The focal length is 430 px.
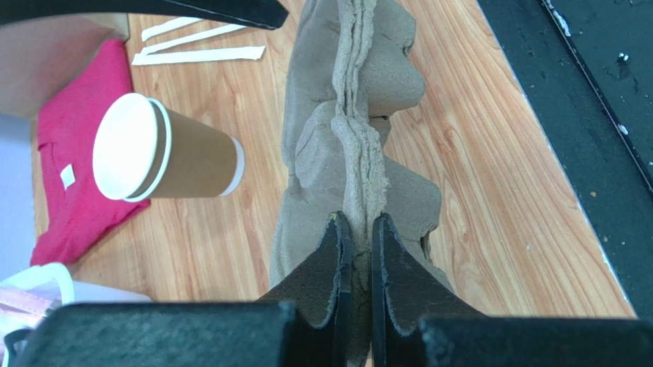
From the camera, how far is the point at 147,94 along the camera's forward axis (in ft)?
1.82

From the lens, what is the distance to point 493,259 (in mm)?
275

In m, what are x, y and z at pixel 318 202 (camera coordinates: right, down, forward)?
(-0.003, 0.009, 0.214)

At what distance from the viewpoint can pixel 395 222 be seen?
0.561ft

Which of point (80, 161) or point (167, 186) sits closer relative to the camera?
point (167, 186)

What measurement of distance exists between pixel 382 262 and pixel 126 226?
0.51m

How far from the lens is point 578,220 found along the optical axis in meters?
0.25

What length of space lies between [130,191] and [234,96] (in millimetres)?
151

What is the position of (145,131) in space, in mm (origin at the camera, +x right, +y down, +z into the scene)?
(-142, -41, 351)

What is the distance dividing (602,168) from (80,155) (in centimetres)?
60.4

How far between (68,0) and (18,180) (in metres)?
0.69

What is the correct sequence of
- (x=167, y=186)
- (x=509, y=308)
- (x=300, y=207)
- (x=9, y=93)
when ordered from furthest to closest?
1. (x=9, y=93)
2. (x=167, y=186)
3. (x=509, y=308)
4. (x=300, y=207)

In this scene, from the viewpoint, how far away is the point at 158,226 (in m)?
0.51

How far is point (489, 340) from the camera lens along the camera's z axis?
0.03m

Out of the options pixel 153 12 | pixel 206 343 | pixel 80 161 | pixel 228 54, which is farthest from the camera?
pixel 80 161

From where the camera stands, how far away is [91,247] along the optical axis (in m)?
0.59

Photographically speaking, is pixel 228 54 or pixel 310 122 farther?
pixel 228 54

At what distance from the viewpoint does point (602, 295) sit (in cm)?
23.4

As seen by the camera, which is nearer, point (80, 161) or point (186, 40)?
point (186, 40)

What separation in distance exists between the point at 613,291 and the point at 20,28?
0.67m

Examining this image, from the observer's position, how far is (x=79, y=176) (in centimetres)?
59.2

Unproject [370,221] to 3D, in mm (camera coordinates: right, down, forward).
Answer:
(14, 12, 135)

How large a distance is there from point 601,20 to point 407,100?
0.15m
